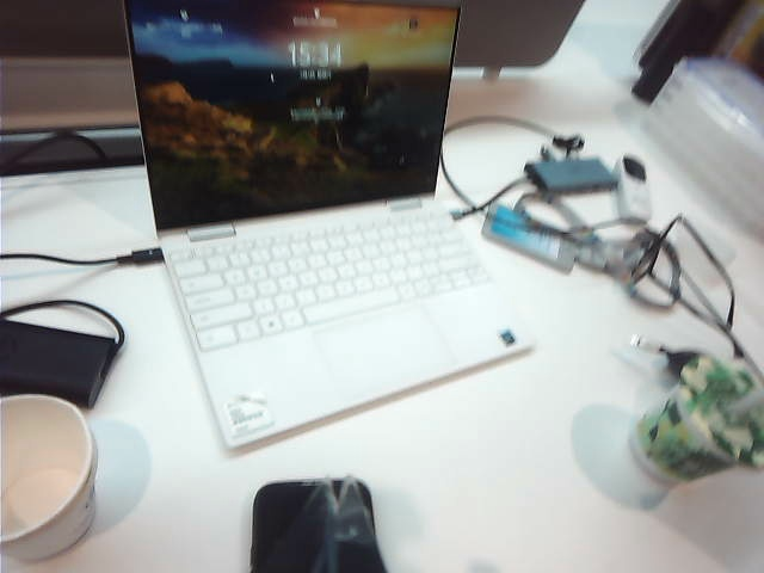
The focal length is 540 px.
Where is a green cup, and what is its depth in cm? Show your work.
Pixel: (685, 441)
Opposite edges: (686, 364), (706, 474)
Apparent span = √((706 − 686)² + (474 − 364)²) = 112 px
True span ≈ 8.5 cm
Distance from the camera = focal length × true span / apparent span = 540 × 8.5 / 112 = 41.0 cm
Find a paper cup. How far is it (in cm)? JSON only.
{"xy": [49, 453], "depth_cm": 31.9}
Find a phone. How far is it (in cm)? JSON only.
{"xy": [279, 500], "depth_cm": 36.4}
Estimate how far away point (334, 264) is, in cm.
50.9
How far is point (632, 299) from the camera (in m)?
0.609
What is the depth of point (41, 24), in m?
0.509
